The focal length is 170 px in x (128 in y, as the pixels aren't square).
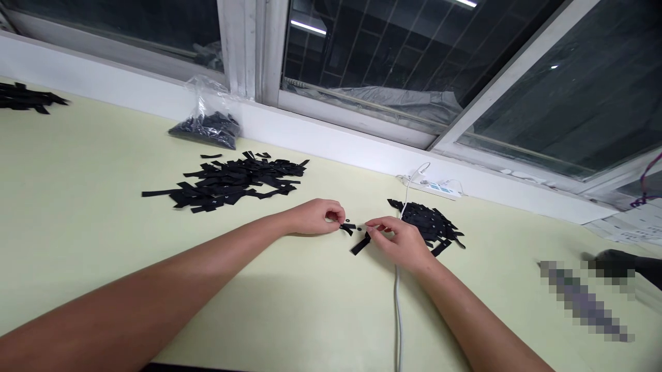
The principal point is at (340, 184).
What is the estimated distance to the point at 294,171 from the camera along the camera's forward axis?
0.473 m

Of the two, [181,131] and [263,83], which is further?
[263,83]

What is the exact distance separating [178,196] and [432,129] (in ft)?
3.011

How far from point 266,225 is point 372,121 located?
0.599 meters

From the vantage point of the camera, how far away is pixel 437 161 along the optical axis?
661mm

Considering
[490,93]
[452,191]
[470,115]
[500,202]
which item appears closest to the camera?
[490,93]

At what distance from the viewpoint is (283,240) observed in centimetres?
28.5

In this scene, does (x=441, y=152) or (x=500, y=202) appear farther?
(x=500, y=202)

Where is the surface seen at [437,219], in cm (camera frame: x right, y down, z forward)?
(26.7, 12.9, 45.4)

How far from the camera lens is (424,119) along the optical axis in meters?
0.765

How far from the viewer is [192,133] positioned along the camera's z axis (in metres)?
0.463

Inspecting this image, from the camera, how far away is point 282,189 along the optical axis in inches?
15.80

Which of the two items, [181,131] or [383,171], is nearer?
[181,131]

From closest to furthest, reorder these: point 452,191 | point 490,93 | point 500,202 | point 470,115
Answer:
point 490,93, point 470,115, point 452,191, point 500,202

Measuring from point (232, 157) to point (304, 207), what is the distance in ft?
1.084

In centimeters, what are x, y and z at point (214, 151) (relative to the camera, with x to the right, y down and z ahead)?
(-35.1, -12.0, 46.0)

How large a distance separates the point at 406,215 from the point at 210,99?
718 mm

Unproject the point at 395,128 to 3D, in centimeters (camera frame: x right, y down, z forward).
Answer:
(21.3, -28.5, 64.3)

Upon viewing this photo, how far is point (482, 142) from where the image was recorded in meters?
0.887

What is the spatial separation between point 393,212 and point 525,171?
2.391 ft

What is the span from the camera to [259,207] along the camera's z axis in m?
0.337

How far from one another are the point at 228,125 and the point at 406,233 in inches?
24.19

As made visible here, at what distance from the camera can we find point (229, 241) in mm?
213
